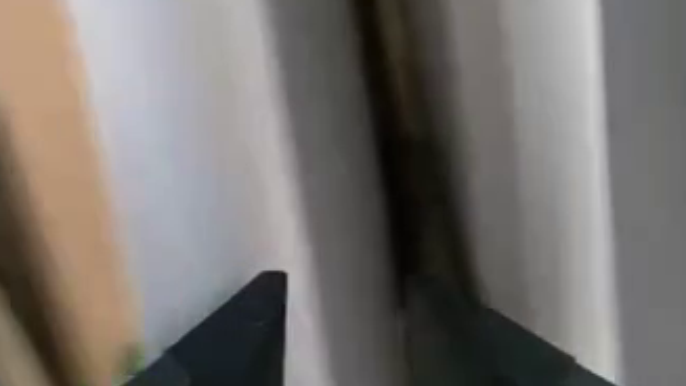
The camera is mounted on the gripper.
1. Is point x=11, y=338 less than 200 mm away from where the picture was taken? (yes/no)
Yes
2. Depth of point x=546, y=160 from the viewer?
126 mm
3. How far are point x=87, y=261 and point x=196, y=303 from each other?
24 mm
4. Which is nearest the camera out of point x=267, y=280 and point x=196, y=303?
Point x=267, y=280
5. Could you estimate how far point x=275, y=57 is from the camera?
123 mm
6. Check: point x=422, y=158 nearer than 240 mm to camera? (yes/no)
Yes
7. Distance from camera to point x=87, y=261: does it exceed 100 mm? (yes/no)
Yes
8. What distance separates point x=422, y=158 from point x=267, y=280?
42 mm
